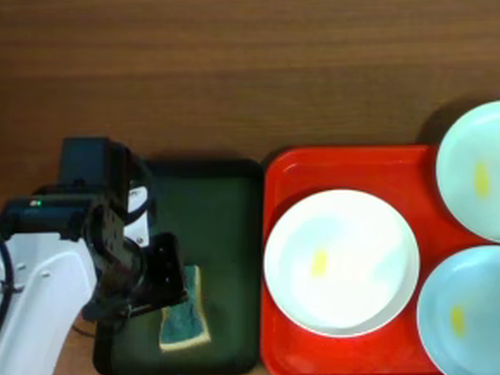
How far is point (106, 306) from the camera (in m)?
0.751
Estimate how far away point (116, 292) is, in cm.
70.6
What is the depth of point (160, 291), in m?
0.749
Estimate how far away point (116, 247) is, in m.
0.626
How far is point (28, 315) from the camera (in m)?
0.504
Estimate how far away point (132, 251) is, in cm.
70.5
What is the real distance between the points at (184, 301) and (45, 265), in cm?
24.0
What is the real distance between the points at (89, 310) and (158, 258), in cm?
8.1
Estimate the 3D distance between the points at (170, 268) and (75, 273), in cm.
20.0
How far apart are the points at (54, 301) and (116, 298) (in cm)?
18.8
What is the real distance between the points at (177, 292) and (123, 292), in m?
0.054
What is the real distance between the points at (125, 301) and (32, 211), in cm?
17.0
